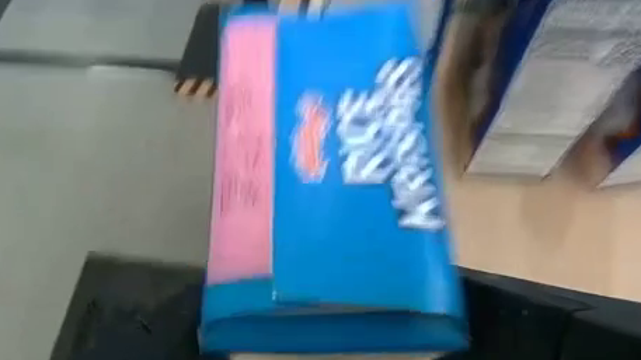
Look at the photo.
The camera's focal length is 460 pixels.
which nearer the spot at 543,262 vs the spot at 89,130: The spot at 543,262
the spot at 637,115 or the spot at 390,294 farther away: The spot at 637,115
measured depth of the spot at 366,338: 70 mm
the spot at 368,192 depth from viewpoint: 74 mm
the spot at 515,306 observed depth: 69 mm
